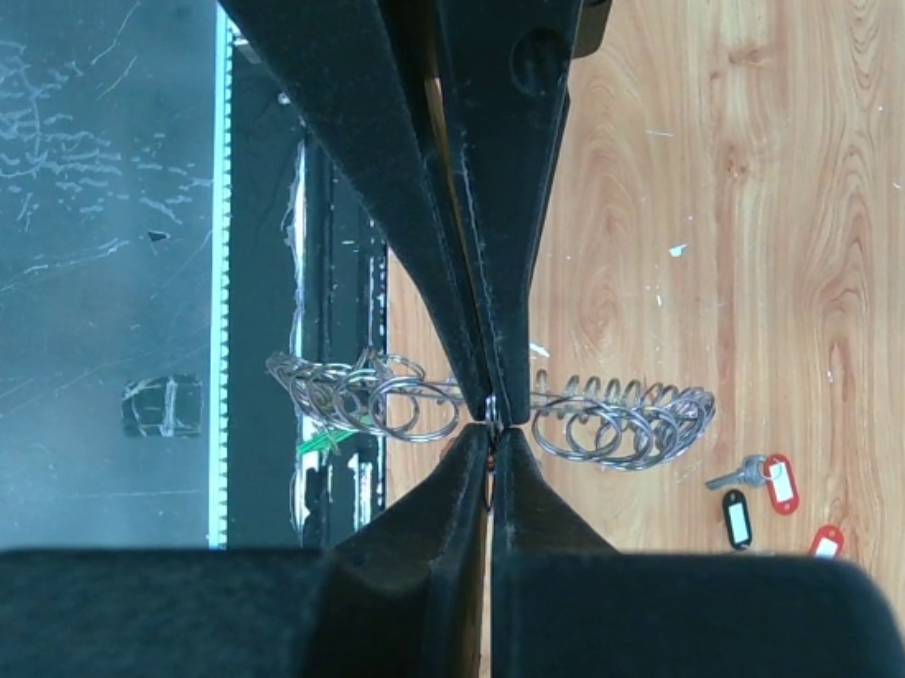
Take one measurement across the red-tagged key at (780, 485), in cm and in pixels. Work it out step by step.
Physical span ~ 4.9 cm
Edge pixels: (774, 454), (787, 514)
Span in the image = sqrt((787 - 774)**2 + (514 - 454)**2) = 61 px
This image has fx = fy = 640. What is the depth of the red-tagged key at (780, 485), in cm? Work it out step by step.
Distance from the camera = focal length * physical span / span in the image = 640 * 4.9 / 61 = 51.4 cm
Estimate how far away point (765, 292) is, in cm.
51.0
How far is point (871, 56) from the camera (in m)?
0.518
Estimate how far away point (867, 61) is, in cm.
51.8
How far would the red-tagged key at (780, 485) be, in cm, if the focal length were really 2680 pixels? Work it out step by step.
Distance from the camera = focal length * physical span / span in the image = 2680 * 4.9 / 61 = 215.3 cm
